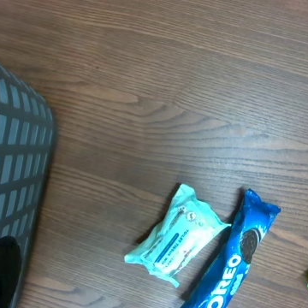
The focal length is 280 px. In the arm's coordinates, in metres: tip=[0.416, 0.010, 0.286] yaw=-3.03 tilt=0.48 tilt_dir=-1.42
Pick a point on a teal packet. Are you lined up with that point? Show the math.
Teal packet: pixel (175, 240)
Spot straight below the gripper: (166, 183)
Gap right in the picture ≈ 0.010 m
Gap up in the picture ≈ -0.070 m
Picture right, in the arm's axes = (cos(yaw), sin(yaw)) = (cos(-3.03), sin(-3.03)) = (-0.994, -0.111)
Picture up, in the arm's axes = (-sin(yaw), cos(yaw)) = (0.111, -0.994)
Move = gap right × picture right + gap up × picture up = 0.010 × (-0.994, -0.111) + (-0.070) × (0.111, -0.994) = (-0.018, 0.068) m
Target = tip + move = (0.416, 0.010) + (-0.018, 0.068) = (0.398, 0.078) m
Length of the move = √((-0.018)² + 0.068²) = 0.070 m
Lined up (within 0.02 m)? 0.070 ≥ 0.02, so no
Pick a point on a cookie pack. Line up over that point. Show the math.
Cookie pack: pixel (235, 256)
Spot straight below the gripper: (166, 183)
Gap right in the picture ≈ 0.087 m
Gap up in the picture ≈ -0.087 m
Picture right, in the arm's axes = (cos(yaw), sin(yaw)) = (cos(-3.03), sin(-3.03)) = (-0.994, -0.111)
Picture up, in the arm's axes = (-sin(yaw), cos(yaw)) = (0.111, -0.994)
Move = gap right × picture right + gap up × picture up = 0.087 × (-0.994, -0.111) + (-0.087) × (0.111, -0.994) = (-0.096, 0.077) m
Target = tip + move = (0.416, 0.010) + (-0.096, 0.077) = (0.320, 0.087) m
Length of the move = √((-0.096)² + 0.077²) = 0.123 m
Lined up to begin with (within 0.02 m)? 0.123 ≥ 0.02, so no
